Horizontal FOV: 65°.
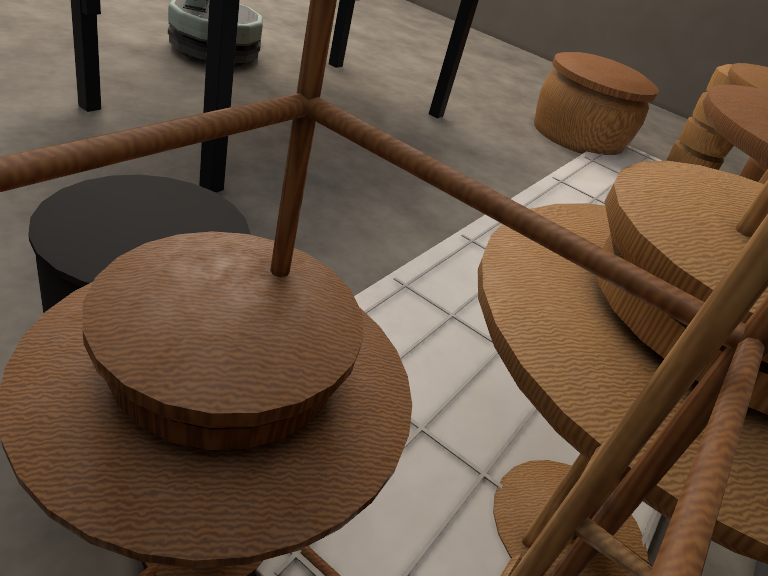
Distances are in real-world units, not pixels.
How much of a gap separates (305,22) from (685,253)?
13.997 ft

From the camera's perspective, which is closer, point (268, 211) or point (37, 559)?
point (37, 559)

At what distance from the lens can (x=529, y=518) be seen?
146.4 centimetres

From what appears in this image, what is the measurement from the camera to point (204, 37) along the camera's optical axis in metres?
3.29

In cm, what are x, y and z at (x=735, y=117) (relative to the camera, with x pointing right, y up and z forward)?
(112.3, 54.5, 193.1)

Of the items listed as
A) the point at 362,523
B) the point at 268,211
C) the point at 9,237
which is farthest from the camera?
the point at 268,211

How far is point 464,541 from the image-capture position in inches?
55.11

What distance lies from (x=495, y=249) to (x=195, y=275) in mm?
553

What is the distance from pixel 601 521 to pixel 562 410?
15.1 cm

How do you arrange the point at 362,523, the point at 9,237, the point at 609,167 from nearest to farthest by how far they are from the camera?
the point at 362,523 < the point at 9,237 < the point at 609,167

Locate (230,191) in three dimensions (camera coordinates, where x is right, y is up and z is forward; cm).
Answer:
(-61.2, 38.5, 241.0)

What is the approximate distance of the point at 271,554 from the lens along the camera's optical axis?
2.621 feet

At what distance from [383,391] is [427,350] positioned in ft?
2.81

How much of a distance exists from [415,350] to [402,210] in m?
0.90

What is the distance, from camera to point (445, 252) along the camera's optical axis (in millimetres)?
2376

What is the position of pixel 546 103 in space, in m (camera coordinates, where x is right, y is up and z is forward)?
(0.991, 1.126, 3.688)

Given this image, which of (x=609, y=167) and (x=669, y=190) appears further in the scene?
(x=609, y=167)

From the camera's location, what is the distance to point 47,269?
1.33m

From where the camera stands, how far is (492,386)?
1.83m

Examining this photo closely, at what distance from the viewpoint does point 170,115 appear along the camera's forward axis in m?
2.81

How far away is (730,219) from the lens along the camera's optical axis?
0.93 meters

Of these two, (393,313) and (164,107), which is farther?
(164,107)

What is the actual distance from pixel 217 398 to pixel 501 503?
37.78 inches
